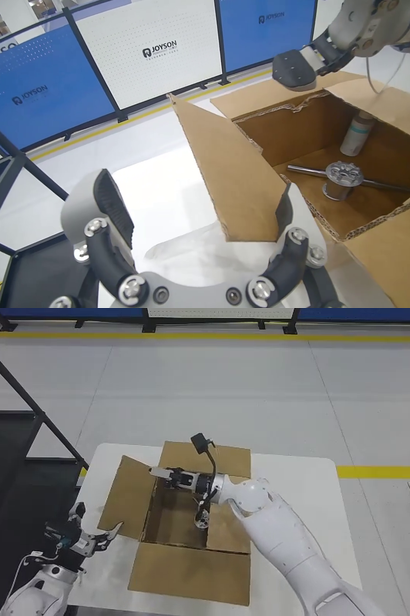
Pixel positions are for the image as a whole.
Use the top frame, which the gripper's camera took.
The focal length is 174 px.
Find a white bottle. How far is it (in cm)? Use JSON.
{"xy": [356, 138], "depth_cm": 34.1}
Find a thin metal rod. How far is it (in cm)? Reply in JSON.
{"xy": [380, 184], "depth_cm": 30.8}
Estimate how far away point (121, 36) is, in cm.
173.4
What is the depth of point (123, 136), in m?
1.923
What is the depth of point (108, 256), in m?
0.066
